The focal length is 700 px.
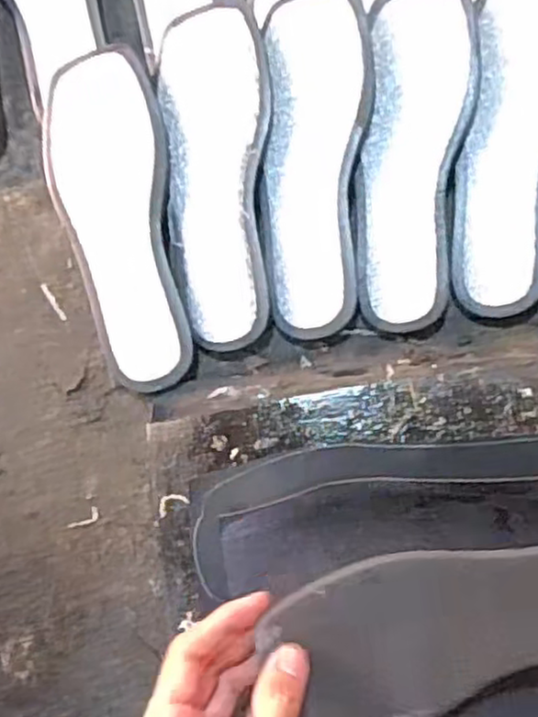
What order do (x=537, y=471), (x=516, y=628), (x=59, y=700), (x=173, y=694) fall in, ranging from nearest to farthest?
(x=173, y=694)
(x=516, y=628)
(x=537, y=471)
(x=59, y=700)

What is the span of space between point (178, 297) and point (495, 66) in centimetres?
26.9

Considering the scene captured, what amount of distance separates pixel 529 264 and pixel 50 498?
0.370 meters

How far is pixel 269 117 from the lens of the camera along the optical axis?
50.5 cm

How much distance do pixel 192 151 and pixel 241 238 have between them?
0.240ft

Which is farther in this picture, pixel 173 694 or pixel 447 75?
pixel 447 75

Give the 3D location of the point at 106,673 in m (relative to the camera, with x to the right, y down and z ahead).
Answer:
(-0.116, 0.223, 0.471)

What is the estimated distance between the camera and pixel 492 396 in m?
0.440

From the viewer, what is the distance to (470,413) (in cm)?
43.8

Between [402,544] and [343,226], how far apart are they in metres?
0.221

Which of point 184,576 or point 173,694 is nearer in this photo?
point 173,694

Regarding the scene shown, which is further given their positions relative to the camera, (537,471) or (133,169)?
(133,169)

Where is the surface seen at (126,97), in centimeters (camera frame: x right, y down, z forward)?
(-9.7, -17.5, 50.1)

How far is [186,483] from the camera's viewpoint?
445 millimetres

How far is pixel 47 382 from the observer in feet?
1.646

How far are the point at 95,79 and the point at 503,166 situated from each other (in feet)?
0.937

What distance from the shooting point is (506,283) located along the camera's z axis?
0.489m

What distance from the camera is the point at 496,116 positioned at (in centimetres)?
50.3

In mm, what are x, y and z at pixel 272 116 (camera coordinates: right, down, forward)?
(2, -164, 507)

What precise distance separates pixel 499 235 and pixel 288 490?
232mm

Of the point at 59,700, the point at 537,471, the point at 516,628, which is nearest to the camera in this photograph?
the point at 516,628

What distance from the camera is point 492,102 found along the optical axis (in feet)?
1.653

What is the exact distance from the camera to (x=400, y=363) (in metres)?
0.490
